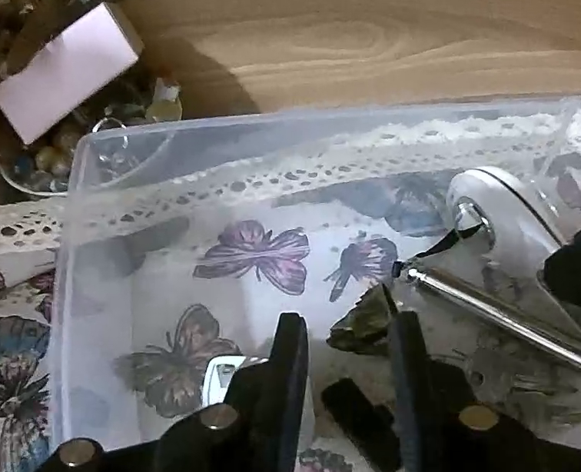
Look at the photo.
The camera sees pixel (240, 152) at a depth of 0.22 m.
The 3D distance between pixel (508, 31) and pixel (27, 373) comes to 0.40 m.
The distance between the lens and pixel (506, 435) is 0.07 m.
The camera is separated from pixel (317, 38) by 0.30 m.
The camera is separated from pixel (27, 373) by 0.18 m.
Pixel (508, 31) sits deeper in the scene than pixel (327, 0), by 0.05 m.
